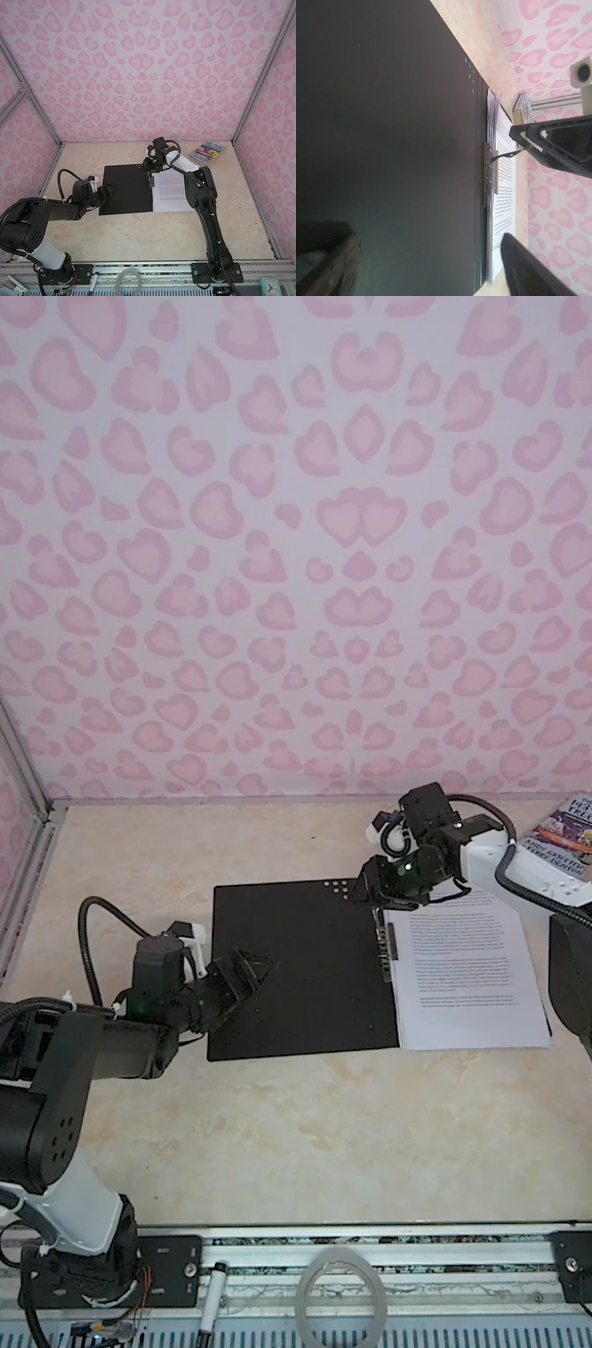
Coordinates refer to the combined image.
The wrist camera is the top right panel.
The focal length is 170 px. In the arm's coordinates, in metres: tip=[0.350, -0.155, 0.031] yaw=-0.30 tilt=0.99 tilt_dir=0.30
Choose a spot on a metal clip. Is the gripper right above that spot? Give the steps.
Metal clip: at (487, 174)
Where the gripper would land: (386, 226)
Error right in the image ≈ 0.203 m
Error up in the image ≈ 0.015 m
Image right, in the arm's axes = (cos(yaw), sin(yaw)) = (cos(-0.30), sin(-0.30)) = (0.955, -0.296)
Image up, in the arm's axes = (-sin(yaw), cos(yaw)) = (0.296, 0.955)
Move = error right * image right + error up * image up = 0.203 * (0.955, -0.296) + 0.015 * (0.296, 0.955) = (0.198, -0.046) m
Goal = tip + move = (0.350, -0.155) + (0.198, -0.046) = (0.548, -0.201) m
Length of the move = sqrt(0.198^2 + (-0.046)^2) = 0.203 m
Lined up (within 0.02 m)? 0.203 >= 0.02, so no
